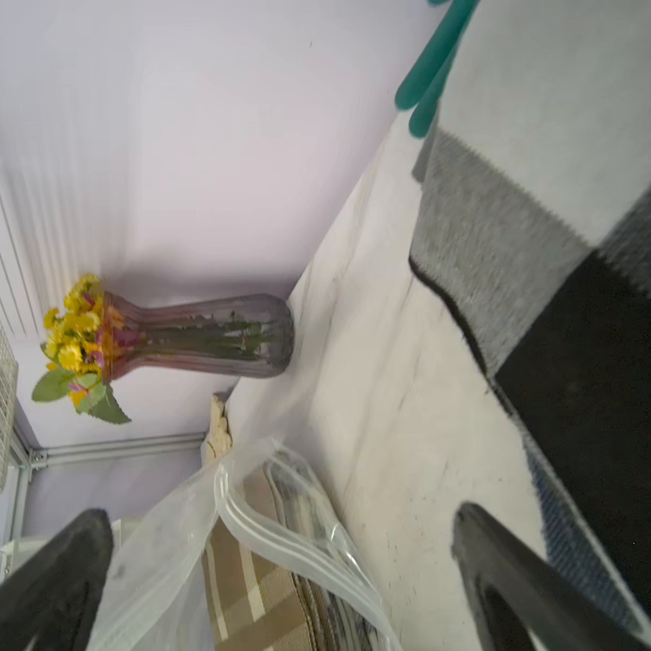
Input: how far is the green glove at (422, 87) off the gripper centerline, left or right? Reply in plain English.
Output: The lateral offset of the green glove at (422, 87) from the gripper fingertips is 9.6cm to the right.
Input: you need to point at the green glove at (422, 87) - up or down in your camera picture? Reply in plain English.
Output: In this camera frame, the fingers aim at the green glove at (422, 87) once they move up.
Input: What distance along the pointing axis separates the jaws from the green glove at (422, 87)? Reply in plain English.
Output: The forward offset of the green glove at (422, 87) from the gripper's fingertips along the gripper's pointing direction is 22.3cm.
